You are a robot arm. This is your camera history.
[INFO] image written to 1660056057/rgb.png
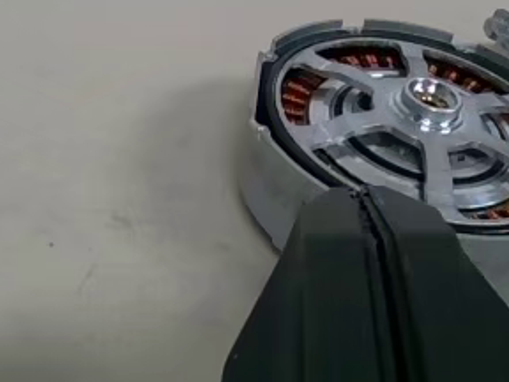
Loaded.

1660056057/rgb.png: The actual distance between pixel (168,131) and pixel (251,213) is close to 4 centimetres.
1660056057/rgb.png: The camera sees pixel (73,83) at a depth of 21 centimetres.
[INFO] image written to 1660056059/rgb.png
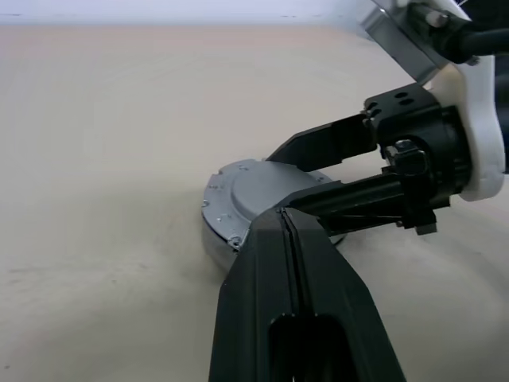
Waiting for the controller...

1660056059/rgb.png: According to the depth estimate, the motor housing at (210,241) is 18 centimetres from the camera.
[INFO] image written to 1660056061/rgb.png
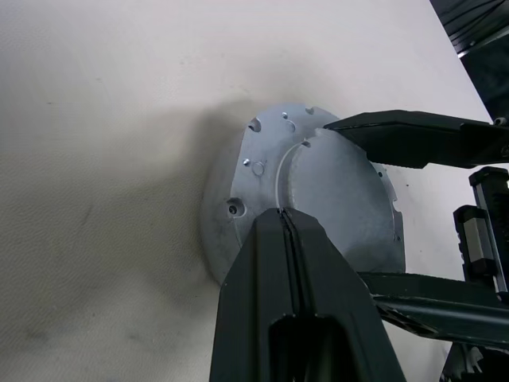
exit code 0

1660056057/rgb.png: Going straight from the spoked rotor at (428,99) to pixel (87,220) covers 9 centimetres.
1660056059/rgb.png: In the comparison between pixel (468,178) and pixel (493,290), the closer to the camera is pixel (468,178).
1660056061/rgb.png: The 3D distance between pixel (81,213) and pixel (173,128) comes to 5 centimetres.
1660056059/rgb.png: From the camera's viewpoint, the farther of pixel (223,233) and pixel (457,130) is pixel (223,233).
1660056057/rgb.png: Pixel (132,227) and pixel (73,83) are 6 centimetres apart.
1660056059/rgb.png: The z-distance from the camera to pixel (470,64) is 12 centimetres.
